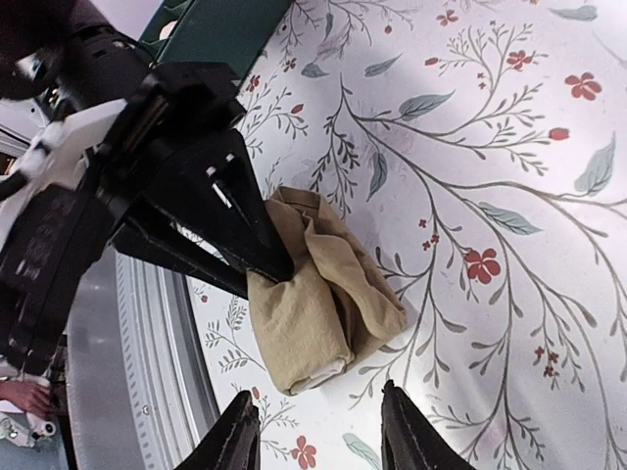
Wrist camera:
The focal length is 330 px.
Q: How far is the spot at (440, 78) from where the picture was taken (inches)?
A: 6.1 inches
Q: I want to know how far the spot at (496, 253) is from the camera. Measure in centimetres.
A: 12.1 centimetres
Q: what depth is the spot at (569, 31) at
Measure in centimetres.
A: 11.1 centimetres
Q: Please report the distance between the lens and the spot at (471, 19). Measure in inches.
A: 5.9 inches
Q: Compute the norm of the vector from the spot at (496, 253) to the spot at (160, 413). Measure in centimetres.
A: 29.6 centimetres
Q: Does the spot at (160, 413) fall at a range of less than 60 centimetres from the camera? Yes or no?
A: Yes
